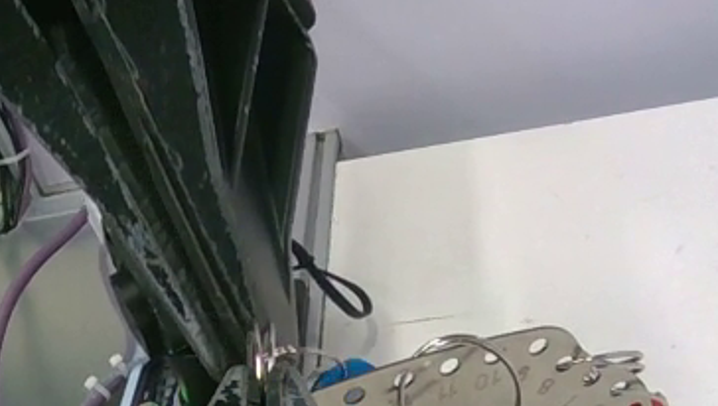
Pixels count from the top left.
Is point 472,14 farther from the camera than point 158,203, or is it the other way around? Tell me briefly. Point 472,14 is the farther one.
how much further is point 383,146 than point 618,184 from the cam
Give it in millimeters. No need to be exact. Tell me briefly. By about 187 mm.
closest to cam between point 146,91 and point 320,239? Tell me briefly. Point 146,91 is closer to the camera.
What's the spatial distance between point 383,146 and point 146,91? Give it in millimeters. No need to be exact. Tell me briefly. Best guess: 647 mm.
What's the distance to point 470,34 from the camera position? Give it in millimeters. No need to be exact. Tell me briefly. Around 726 mm.
